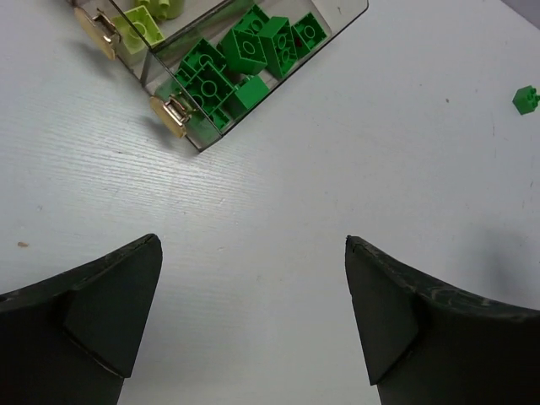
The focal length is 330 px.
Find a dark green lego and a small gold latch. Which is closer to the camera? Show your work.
Dark green lego: pixel (526, 100), depth ≈ 53.1 cm
Small gold latch: pixel (107, 41), depth ≈ 24.1 cm
Compare the depths: 24.1 < 53.1
Closer to the camera: small gold latch
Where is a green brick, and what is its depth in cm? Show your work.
Position in the image: (276, 34)
Edges: (271, 18), (285, 74)
Apparent size = √((285 − 271)² + (74 − 18)²) = 58 px
Actual size ≈ 5.4 cm
Depth = focal length × actual size / apparent size = 330 × 5.4 / 58 = 30.7 cm
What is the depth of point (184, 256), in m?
0.301
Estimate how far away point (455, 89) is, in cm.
48.1
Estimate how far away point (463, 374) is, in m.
0.063
